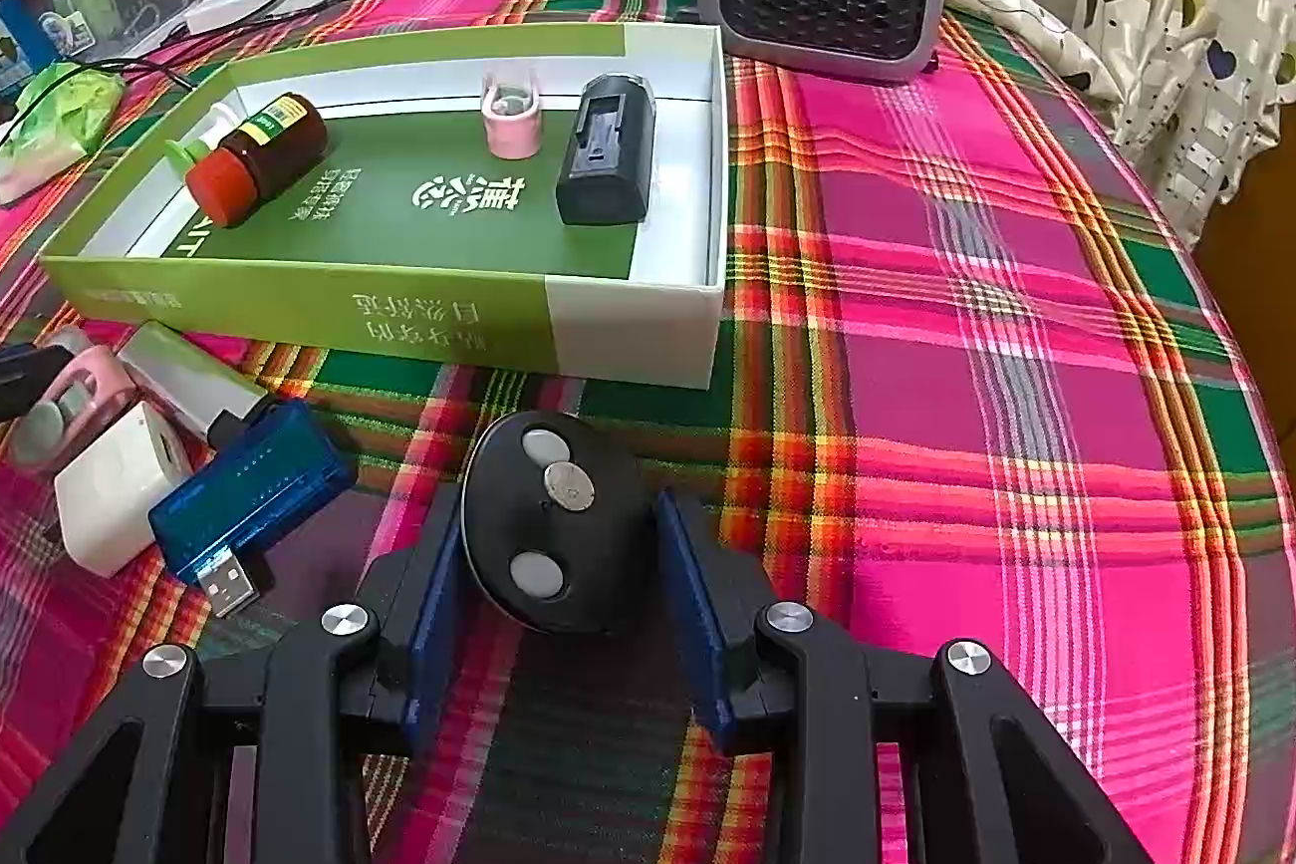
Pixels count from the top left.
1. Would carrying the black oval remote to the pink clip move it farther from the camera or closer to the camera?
farther
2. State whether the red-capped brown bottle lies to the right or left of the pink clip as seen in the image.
left
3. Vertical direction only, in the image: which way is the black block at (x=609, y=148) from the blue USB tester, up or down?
up
